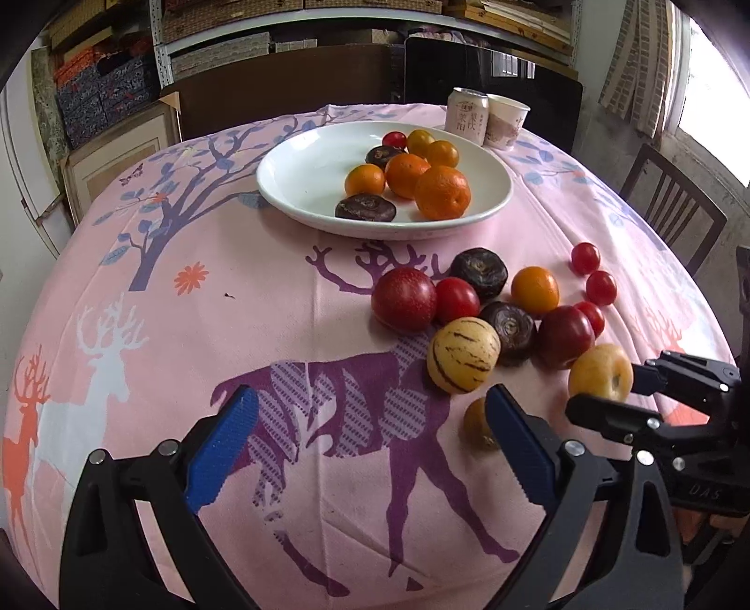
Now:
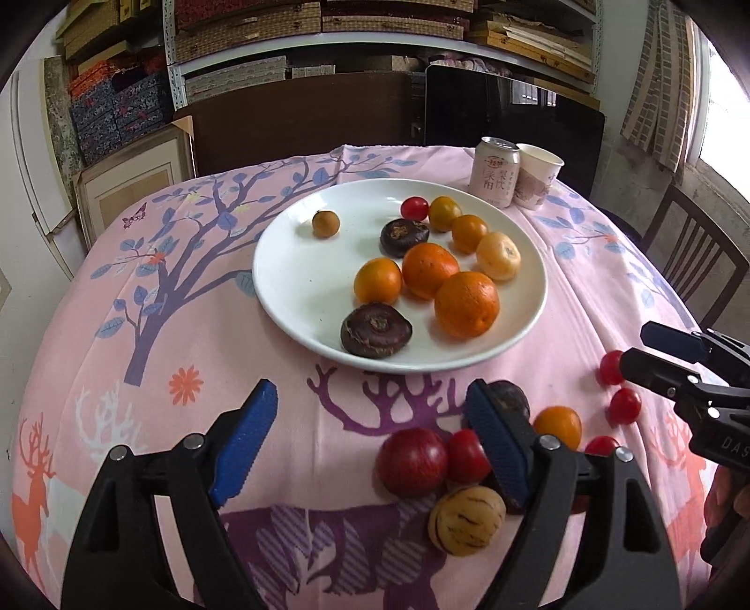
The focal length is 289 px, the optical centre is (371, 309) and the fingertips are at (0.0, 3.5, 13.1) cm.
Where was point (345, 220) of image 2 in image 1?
[334, 151]
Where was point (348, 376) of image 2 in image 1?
[342, 253]
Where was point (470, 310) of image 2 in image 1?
[445, 189]
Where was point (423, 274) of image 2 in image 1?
[403, 172]
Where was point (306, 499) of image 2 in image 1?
[305, 353]
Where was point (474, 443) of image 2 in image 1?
[460, 288]
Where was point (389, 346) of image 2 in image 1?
[377, 218]
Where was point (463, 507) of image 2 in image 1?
[458, 327]
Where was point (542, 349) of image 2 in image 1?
[515, 240]
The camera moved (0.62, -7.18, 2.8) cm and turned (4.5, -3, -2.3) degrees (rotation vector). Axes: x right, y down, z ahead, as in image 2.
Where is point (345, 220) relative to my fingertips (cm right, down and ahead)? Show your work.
Match in image 1: (334, 151)
Lens distortion: too large to triangulate
Estimated depth ≈ 30.6 cm
Right of the camera ≈ -2.8 cm
Down from the camera ≈ -9.8 cm
From the fingertips = (right, down, depth) - fingertips = (-2.8, -9.8, 30.6) - (0.0, 3.5, 13.1) = (-2.8, -13.3, 17.5) cm
Is that point where the fingertips would close? no
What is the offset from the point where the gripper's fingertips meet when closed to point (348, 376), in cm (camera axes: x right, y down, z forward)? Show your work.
Match in image 1: (342, 253)
Lens distortion: small
Corrected for the turn = (342, 253) rotated by (-4.5, 3, 2.3) degrees = (359, 276)
Shift in y = 276 - 376 = -100 px
Pixels from centre = 276 - 309 = -33 px
Depth = (focal length · move down - pixels from centre · move ahead) / shift = (289 · (-7.18) - (-33) · 2.8) / (-100) = (-2075.02 - (-92.4)) / (-100) = -1982.62 / (-100) = 19.8 cm
Right of the camera = (x - centre x) · depth / focal length = (348 - 371) · 19.8 / 289 = -1.6 cm
Down from the camera = (y - centre y) · depth / focal length = (376 - 309) · 19.8 / 289 = 4.6 cm
From the fingertips = (right, down, depth) - fingertips = (-1.6, 4.6, 19.8) - (0.0, 3.5, 13.1) = (-1.6, 1.1, 6.7) cm
Is that point where the fingertips would close? no
